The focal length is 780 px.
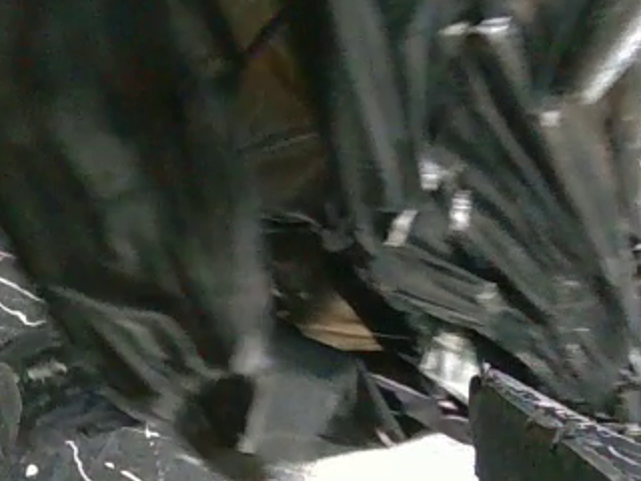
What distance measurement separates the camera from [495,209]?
0.123 metres

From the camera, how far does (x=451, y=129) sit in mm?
109

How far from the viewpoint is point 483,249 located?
0.129 meters

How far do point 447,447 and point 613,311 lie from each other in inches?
9.94

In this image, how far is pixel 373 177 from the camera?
9.8 centimetres

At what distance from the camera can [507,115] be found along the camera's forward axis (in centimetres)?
10.8

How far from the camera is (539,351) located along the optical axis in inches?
6.28

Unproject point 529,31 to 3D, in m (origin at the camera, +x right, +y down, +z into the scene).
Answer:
(0.025, -0.025, 0.099)

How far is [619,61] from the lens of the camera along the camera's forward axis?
10.2cm

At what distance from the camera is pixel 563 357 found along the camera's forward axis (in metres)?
0.163

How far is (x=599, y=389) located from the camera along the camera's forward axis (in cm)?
17.5

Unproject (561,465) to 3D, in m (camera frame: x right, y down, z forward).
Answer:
(0.033, 0.031, 0.108)

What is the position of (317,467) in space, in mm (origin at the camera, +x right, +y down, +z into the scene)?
(-2, 107, 364)
